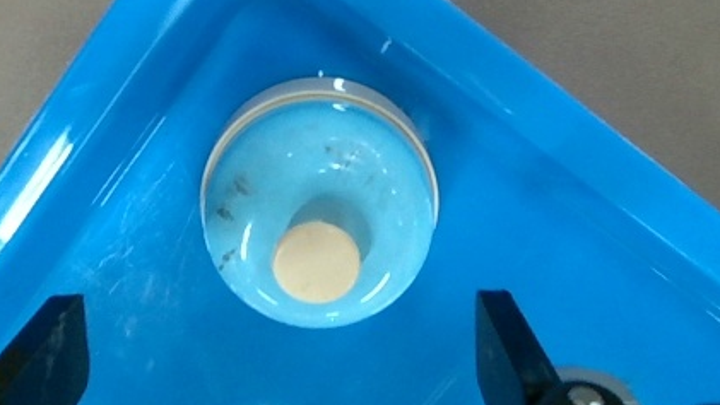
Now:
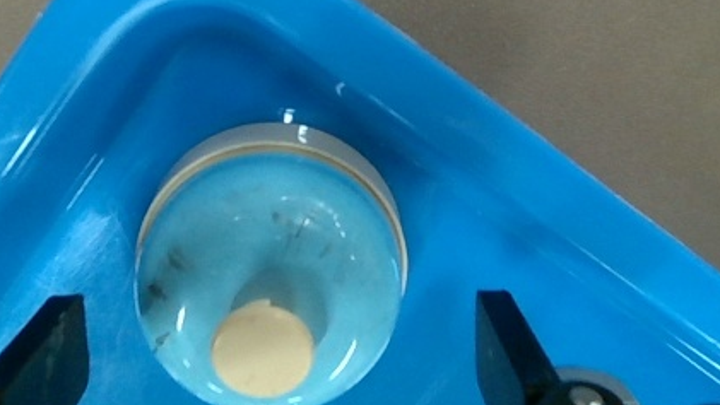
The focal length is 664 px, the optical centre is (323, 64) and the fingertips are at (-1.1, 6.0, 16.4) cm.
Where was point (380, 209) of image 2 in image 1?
[415, 150]
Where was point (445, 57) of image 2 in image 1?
[479, 19]
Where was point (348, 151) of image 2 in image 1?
[388, 102]
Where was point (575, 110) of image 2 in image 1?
[591, 70]
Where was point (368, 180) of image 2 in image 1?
[405, 125]
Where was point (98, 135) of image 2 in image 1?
[168, 88]
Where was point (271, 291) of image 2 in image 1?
[324, 212]
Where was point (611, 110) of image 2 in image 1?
[622, 70]
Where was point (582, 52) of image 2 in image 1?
[595, 17]
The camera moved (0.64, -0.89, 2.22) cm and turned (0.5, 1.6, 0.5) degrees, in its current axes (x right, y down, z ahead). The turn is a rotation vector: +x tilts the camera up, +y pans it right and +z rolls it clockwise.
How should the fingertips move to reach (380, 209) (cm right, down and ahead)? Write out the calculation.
Same point in image 1: (415, 150)
Lens distortion: small
Without the rotation = (415, 150) rotated by (-0.5, -1.6, -0.5) degrees = (397, 155)
Disparity in y = 155 - 209 = -54 px
Pixels from centre = 155 - 64 = 91 px
Depth = (focal length * move down - pixels from centre * move ahead) / disparity = (664 * (-0.89) - 91 * 2.22) / (-54) = (-590.96 - 202.02) / (-54) = -792.98 / (-54) = 14.7 cm
Right of the camera = (x - centre x) * depth / focal length = (380 - 323) * 14.7 / 664 = 1.3 cm
Down from the camera = (y - centre y) * depth / focal length = (209 - 64) * 14.7 / 664 = 3.2 cm
From the fingertips = (right, down, depth) - fingertips = (1.3, 3.2, 14.7) - (-1.1, 6.0, 16.4) = (2.4, -2.8, -1.7) cm
Between the fingers? no
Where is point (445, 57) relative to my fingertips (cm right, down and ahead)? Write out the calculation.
Same point in image 1: (479, 19)
Lens distortion: small
Without the rotation = (479, 19) rotated by (-0.5, -1.6, -0.5) degrees = (459, 24)
Disparity in y = 24 - 57 = -33 px
Pixels from centre = 24 - 64 = -40 px
Depth = (focal length * move down - pixels from centre * move ahead) / disparity = (664 * (-0.89) - (-40) * 2.22) / (-33) = (-590.96 - (-88.8)) / (-33) = -502.16 / (-33) = 15.2 cm
Right of the camera = (x - centre x) * depth / focal length = (445 - 323) * 15.2 / 664 = 2.8 cm
Down from the camera = (y - centre y) * depth / focal length = (57 - 64) * 15.2 / 664 = -0.2 cm
From the fingertips = (right, down, depth) - fingertips = (2.8, -0.2, 15.2) - (-1.1, 6.0, 16.4) = (3.9, -6.2, -1.2) cm
Between the fingers? no
